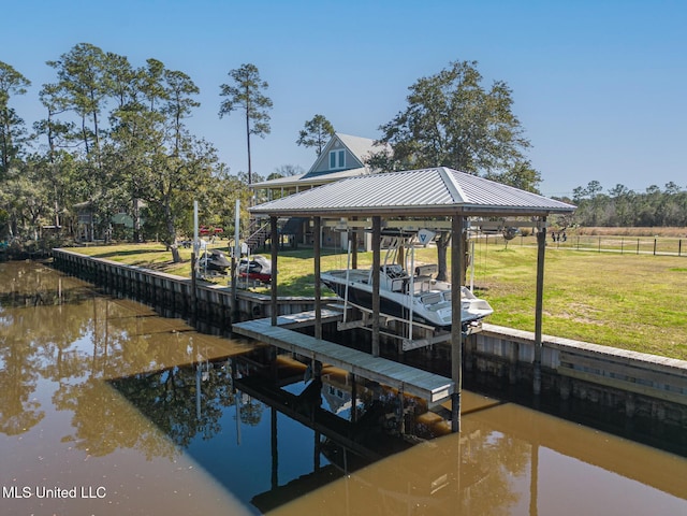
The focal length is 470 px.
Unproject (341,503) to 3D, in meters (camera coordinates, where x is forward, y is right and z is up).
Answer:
(6.45, -0.02, -3.38)

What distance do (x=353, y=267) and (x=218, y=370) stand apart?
4.49 metres

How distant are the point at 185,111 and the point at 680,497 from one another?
44185mm

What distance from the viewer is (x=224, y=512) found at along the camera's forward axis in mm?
6180

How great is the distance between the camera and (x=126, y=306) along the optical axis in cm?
1973

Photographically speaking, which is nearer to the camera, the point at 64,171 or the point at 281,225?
the point at 281,225

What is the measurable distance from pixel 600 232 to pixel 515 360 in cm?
4260

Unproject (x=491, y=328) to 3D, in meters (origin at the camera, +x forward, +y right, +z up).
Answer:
(10.32, 3.25, -1.55)

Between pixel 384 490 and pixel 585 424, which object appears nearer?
pixel 384 490

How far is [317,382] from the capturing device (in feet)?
35.7

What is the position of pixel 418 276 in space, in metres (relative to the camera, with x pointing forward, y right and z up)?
(10.72, 1.71, -0.43)

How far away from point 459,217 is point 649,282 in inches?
468

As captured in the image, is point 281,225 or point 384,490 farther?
point 281,225

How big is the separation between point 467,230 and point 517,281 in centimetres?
890

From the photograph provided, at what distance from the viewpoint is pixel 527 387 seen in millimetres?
9664

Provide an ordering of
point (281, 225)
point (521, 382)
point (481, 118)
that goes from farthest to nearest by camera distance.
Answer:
point (281, 225) → point (481, 118) → point (521, 382)

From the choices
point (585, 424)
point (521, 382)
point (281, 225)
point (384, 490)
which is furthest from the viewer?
point (281, 225)

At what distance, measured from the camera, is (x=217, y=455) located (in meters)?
7.72

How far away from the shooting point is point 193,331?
619 inches

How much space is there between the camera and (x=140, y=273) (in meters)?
22.2

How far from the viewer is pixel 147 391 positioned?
10492mm

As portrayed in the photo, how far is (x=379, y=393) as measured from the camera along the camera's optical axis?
33.3ft

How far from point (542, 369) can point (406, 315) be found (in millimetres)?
2927
